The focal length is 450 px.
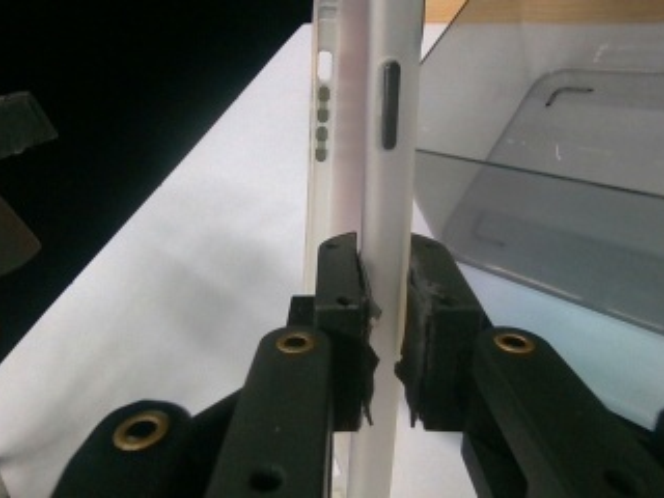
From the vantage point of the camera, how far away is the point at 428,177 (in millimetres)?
202

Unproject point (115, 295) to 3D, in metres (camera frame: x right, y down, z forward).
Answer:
(-0.190, 0.041, 0.395)

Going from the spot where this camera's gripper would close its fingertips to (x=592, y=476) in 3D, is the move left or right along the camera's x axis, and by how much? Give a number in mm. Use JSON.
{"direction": "right", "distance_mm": 17}

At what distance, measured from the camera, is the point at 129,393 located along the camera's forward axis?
0.322m

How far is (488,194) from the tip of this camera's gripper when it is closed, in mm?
95

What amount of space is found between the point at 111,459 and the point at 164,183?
1.464 feet

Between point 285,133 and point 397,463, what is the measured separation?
29.8cm

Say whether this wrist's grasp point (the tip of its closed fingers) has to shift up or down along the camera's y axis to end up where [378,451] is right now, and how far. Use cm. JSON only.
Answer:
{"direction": "down", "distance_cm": 3.4}

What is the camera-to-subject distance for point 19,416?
36.4 cm

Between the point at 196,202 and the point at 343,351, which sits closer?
the point at 343,351

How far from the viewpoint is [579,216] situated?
163 mm

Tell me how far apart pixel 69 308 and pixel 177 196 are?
143 millimetres

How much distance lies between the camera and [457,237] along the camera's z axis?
23.8 cm

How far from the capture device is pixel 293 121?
422mm

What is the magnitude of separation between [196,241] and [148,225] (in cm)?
7.9

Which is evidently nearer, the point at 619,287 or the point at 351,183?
the point at 351,183

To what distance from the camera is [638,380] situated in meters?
0.194

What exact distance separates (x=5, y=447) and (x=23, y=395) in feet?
0.134

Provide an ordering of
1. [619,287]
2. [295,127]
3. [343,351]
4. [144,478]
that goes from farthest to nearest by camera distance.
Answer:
[295,127] > [619,287] > [343,351] > [144,478]

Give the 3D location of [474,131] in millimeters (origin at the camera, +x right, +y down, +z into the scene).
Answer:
(87, -72, 276)

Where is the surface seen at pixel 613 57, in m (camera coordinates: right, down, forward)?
(0.187, -0.128, 0.296)

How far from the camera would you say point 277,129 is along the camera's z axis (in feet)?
1.396

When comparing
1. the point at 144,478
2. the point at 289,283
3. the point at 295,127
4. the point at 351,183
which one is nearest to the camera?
the point at 144,478

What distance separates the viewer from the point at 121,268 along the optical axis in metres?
0.413

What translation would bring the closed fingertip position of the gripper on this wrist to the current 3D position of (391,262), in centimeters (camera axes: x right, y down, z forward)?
(0.0, -0.4, -3.9)

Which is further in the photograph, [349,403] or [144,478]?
[349,403]

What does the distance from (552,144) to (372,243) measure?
25.4 cm
